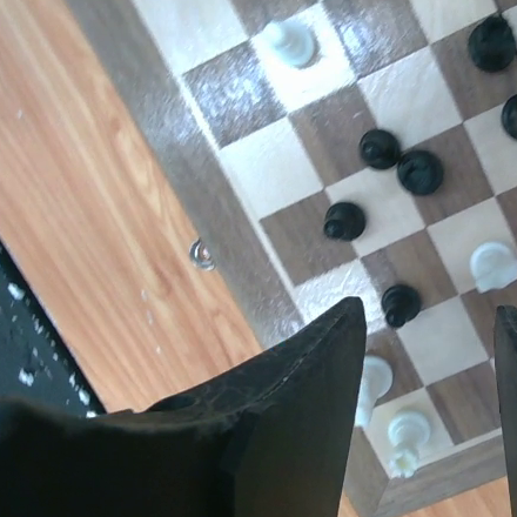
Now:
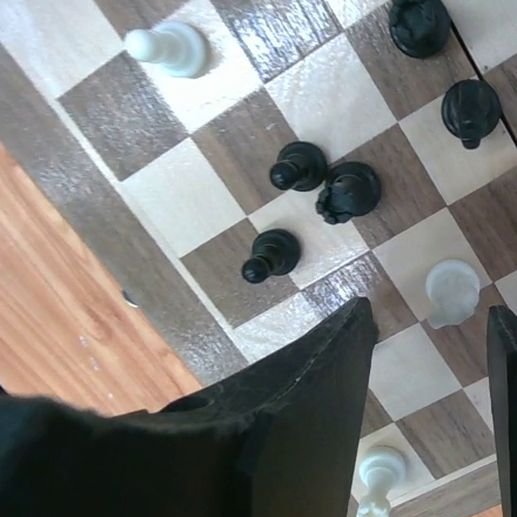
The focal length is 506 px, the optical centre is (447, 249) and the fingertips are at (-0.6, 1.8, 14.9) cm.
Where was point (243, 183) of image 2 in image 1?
[325, 160]
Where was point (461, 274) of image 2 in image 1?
[502, 254]
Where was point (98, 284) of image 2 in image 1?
[168, 243]
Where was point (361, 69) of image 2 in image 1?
[438, 77]
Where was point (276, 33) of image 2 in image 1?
[373, 40]
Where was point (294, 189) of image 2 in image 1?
[371, 167]
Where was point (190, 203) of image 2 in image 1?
[277, 173]
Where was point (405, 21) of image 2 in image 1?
[491, 38]
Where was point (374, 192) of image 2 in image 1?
[436, 177]
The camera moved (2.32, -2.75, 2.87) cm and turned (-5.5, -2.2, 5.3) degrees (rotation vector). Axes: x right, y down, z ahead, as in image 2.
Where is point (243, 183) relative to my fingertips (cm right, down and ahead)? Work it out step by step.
Match in image 1: (325, 160)
Lens distortion: small
With the camera's turn undone = (325, 160) rotated by (5.5, 2.2, -5.3) degrees = (333, 121)
Disparity in x = 333 − 243 = 90 px
Pixels from centre = 333 − 447 = -114 px
Depth = (focal length × move right − pixels from centre × move ahead) / disparity = (506 × 2.32 − (-114) × 2.87) / 90 = (1173.92 − (-327.18)) / 90 = 1501.1 / 90 = 16.7 cm
Right of the camera = (x − centre x) × depth / focal length = (243 − 447) × 16.7 / 506 = -6.7 cm
Down from the camera = (y − centre y) × depth / focal length = (183 − 249) × 16.7 / 506 = -2.2 cm
From the fingertips = (right, down, depth) − fingertips = (-6.7, -2.2, 16.7) − (-0.6, 1.8, 14.9) = (-6.1, -4.0, 1.8) cm
Between the fingers? no
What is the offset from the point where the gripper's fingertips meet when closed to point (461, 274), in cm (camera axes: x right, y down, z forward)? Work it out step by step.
Match in image 1: (502, 254)
Lens distortion: small
With the camera's turn undone = (502, 254) rotated by (5.5, 2.2, -5.3) degrees = (520, 199)
Disparity in y = 199 − 274 = -75 px
Pixels from centre = 199 − 249 = -50 px
Depth = (focal length × move down − pixels from centre × move ahead) / disparity = (506 × (-2.75) − (-50) × 2.87) / (-75) = (-1391.5 − (-143.5)) / (-75) = -1248 / (-75) = 16.6 cm
Right of the camera = (x − centre x) × depth / focal length = (461 − 447) × 16.6 / 506 = 0.5 cm
Down from the camera = (y − centre y) × depth / focal length = (274 − 249) × 16.6 / 506 = 0.8 cm
From the fingertips = (right, down, depth) − fingertips = (0.5, 0.8, 16.6) − (-0.6, 1.8, 14.9) = (1.1, -1.0, 1.7) cm
Between the fingers? no
